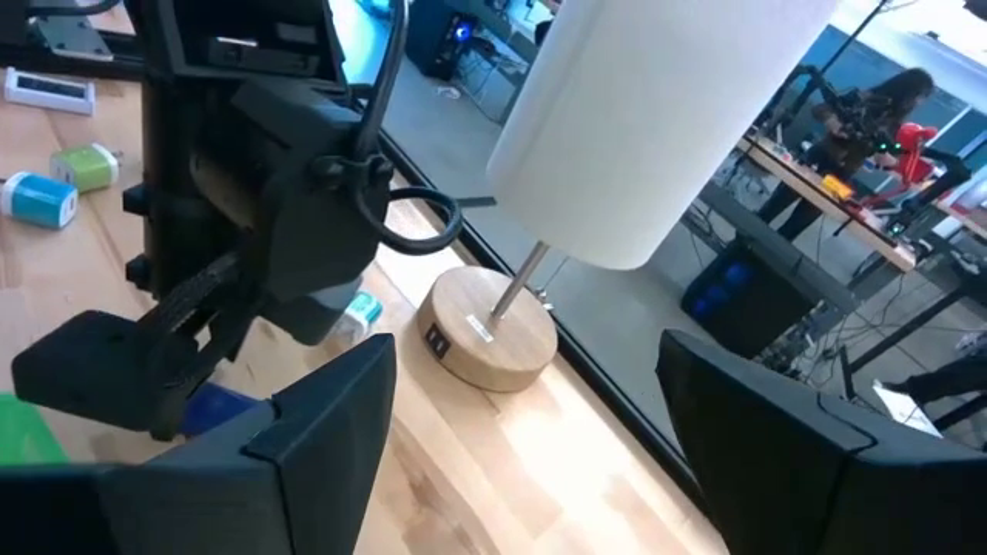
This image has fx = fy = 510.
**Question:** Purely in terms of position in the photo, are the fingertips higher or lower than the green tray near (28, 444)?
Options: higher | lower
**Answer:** higher

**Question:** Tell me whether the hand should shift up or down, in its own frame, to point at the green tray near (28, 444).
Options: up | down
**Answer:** down

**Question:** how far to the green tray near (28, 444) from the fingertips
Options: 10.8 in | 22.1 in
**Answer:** 10.8 in

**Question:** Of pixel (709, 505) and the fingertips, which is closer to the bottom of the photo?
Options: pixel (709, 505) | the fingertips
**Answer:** pixel (709, 505)

